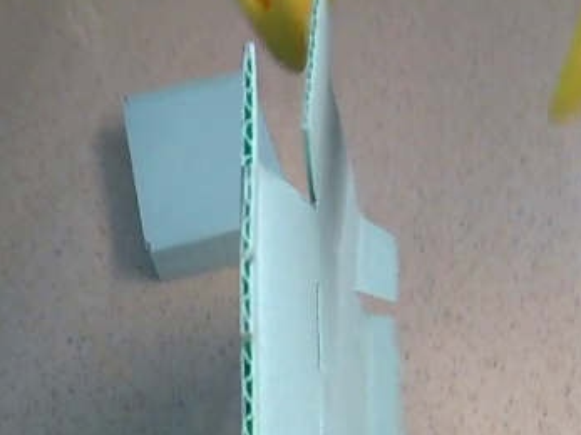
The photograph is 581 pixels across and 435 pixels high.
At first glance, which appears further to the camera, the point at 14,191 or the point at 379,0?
the point at 379,0

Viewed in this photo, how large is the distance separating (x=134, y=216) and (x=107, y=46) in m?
0.215

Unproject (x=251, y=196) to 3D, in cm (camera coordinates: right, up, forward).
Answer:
(-0.5, 0.3, 8.8)

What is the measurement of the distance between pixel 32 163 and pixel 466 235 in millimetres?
349

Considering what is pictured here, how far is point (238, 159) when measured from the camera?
1.544ft

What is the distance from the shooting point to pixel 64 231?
489mm

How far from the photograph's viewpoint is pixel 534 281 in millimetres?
451

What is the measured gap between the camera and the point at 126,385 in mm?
409

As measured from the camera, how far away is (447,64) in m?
0.591

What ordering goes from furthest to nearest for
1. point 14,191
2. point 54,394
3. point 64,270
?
point 14,191 → point 64,270 → point 54,394

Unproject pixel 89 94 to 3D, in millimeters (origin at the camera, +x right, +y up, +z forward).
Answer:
(-181, 110, 584)

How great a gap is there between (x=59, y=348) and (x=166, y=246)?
0.102m

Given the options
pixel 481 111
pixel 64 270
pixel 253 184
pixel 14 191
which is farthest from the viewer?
pixel 481 111

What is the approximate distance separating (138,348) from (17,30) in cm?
39.0

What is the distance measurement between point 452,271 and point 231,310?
15.5 centimetres

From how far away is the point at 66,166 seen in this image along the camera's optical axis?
53.1cm

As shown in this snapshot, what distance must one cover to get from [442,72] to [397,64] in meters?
0.039

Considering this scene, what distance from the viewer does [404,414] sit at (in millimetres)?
394

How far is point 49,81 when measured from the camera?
0.598 metres

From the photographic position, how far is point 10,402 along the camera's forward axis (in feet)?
1.321

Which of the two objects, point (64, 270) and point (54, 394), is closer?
point (54, 394)

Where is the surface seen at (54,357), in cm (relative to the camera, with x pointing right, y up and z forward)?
(-15.9, -9.4, 42.3)

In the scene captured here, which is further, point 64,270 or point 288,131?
point 288,131
